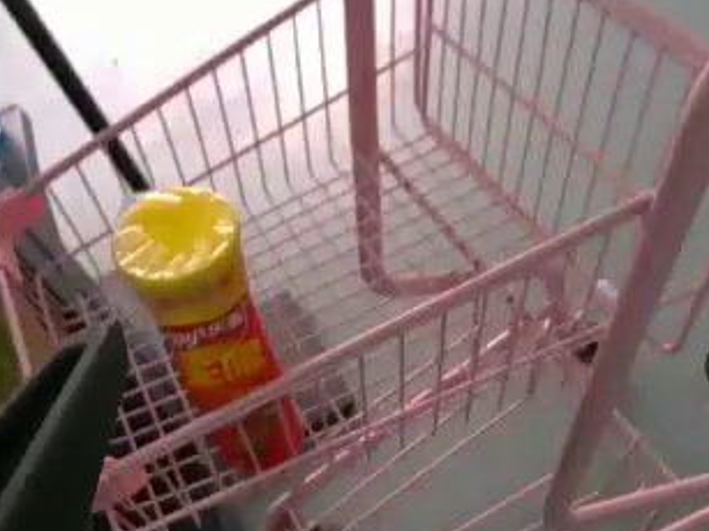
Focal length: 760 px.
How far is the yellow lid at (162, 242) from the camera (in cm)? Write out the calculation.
Physical size ≈ 6.8 cm
Edge pixels: (114, 242), (239, 242)
Apparent size = 239 − 114 = 125 px
Depth = focal length × physical size ÷ apparent size = 760 × 6.8 ÷ 125 = 41.3 cm
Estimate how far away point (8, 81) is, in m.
1.947
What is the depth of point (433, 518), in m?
1.096
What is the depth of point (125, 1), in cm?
207.1
